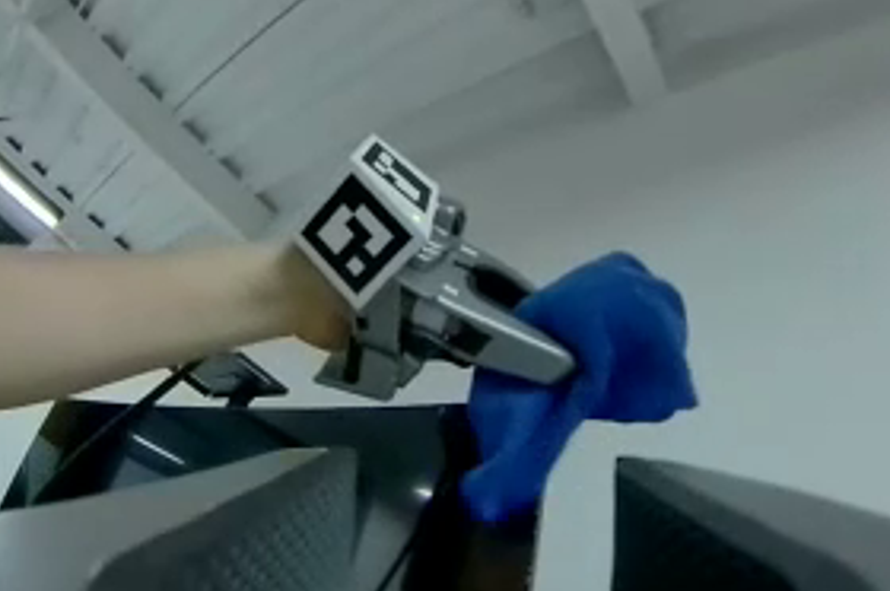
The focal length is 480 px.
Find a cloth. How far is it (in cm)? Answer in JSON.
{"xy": [589, 347], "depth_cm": 27.8}
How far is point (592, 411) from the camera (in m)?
0.286
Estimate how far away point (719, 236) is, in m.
0.867
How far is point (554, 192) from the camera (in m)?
1.241
